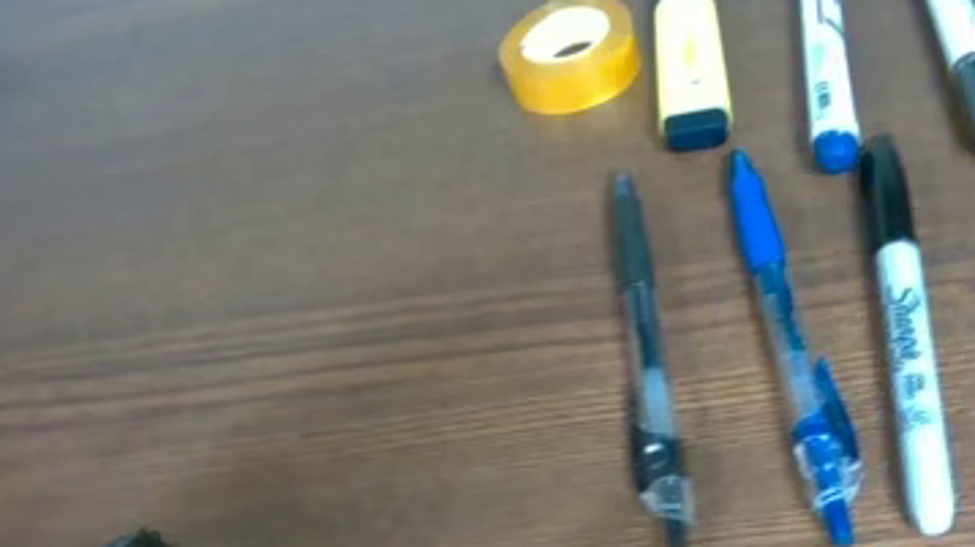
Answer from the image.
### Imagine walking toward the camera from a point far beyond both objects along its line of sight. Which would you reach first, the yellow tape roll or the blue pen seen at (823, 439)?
the yellow tape roll

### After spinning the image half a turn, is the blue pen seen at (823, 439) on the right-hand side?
no

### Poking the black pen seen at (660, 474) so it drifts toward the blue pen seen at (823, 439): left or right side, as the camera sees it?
left

